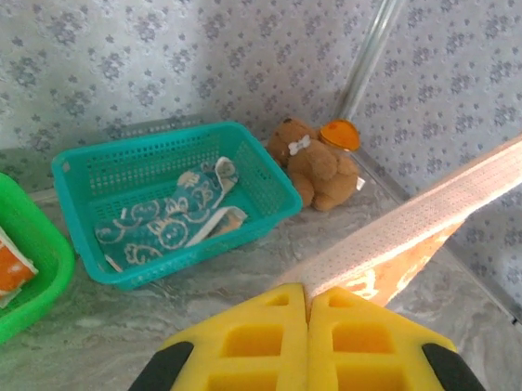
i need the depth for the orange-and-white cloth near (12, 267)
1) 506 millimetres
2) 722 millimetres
1) 506 millimetres
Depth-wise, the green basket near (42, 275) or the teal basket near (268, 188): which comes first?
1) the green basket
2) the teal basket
1) the green basket
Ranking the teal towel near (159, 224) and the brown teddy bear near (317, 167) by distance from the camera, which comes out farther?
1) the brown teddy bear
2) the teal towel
1) the brown teddy bear
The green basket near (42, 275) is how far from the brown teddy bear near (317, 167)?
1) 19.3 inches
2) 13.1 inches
1) 19.3 inches
